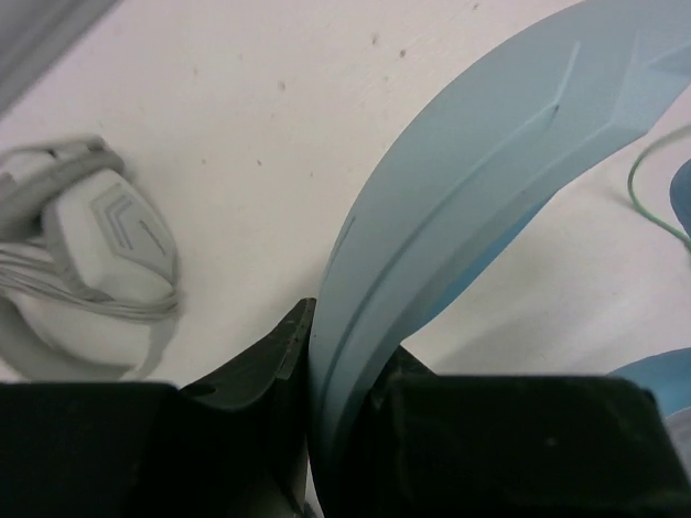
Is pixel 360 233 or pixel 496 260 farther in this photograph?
pixel 496 260

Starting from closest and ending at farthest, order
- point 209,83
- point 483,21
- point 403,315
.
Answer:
1. point 403,315
2. point 483,21
3. point 209,83

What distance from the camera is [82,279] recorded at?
0.316 m

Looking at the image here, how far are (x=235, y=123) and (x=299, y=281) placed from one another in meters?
0.152

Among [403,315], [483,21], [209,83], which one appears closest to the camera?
[403,315]

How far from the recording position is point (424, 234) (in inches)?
2.99

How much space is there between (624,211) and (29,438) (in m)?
0.405

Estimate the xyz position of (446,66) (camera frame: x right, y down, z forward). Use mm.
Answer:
(85, -160, 358)

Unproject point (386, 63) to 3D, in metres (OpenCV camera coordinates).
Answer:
(0.035, -0.166, 0.364)

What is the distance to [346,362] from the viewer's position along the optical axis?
8.6 cm

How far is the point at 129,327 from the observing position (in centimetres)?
41.2

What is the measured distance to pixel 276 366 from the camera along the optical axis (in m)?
0.089

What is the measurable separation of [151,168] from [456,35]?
29.4cm

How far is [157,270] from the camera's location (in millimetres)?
355

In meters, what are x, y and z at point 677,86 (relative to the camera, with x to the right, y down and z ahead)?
(0.052, -0.027, 0.066)

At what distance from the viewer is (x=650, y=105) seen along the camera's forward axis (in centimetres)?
6.6

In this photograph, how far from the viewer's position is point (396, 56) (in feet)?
1.190

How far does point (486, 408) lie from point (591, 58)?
0.069 meters

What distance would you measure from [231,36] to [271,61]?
0.141 feet

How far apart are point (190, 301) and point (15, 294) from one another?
7.04 inches

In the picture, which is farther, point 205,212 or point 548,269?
point 205,212

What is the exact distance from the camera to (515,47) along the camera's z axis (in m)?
0.087
